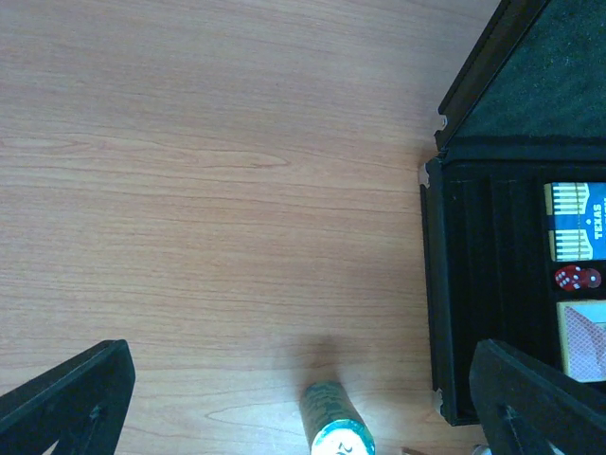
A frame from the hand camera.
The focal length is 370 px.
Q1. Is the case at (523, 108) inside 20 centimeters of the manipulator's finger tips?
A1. no

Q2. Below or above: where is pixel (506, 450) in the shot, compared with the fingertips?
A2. below

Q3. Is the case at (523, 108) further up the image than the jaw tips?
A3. yes

